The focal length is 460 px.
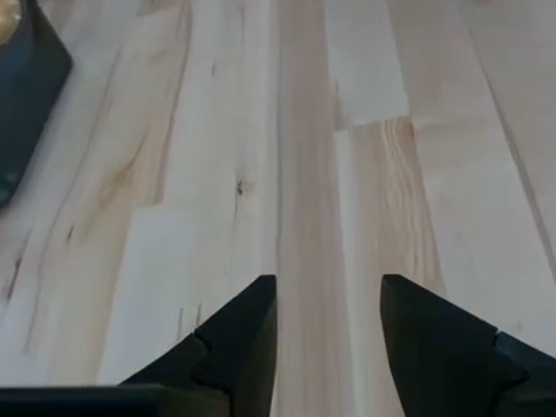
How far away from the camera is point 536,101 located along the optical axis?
0.766 feet

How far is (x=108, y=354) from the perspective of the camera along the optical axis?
0.238 meters

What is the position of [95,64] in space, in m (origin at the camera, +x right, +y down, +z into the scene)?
(-0.156, -0.124, 0.396)

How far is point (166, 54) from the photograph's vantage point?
1.208ft

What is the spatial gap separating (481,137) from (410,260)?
0.077 m

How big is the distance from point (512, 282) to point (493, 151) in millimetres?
70

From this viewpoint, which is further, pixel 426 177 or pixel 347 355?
pixel 426 177

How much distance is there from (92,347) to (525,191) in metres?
0.231

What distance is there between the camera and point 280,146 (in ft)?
0.903

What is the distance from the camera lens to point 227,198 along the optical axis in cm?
26.7

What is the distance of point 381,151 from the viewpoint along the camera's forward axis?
249 mm

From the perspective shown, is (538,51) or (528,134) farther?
(538,51)

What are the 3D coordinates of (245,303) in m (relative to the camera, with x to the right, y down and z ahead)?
(-0.006, 0.018, 0.088)

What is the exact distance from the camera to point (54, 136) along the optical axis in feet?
1.177

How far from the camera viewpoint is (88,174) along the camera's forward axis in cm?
32.1

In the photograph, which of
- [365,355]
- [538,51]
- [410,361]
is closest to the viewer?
[410,361]

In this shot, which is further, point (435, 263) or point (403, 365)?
point (435, 263)

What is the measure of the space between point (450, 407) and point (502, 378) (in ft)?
0.047

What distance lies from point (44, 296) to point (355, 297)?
187mm

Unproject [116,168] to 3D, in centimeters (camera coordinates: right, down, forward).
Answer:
(-11.0, -2.7, 31.4)

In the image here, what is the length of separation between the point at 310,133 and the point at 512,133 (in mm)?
109

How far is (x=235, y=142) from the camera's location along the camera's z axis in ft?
0.953

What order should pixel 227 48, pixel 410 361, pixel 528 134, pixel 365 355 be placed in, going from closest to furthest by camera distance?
pixel 410 361
pixel 365 355
pixel 528 134
pixel 227 48
